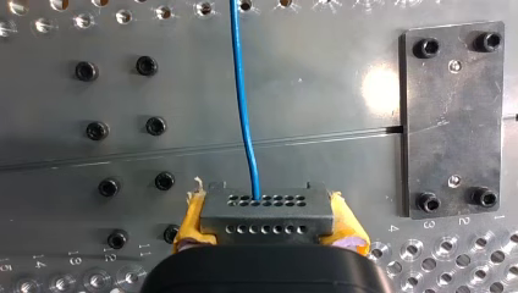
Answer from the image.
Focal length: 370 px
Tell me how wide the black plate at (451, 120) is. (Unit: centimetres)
roughly 5 centimeters
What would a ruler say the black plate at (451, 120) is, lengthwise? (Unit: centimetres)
roughly 10 centimeters
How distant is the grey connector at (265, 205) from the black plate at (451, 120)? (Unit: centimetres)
roughly 13 centimeters
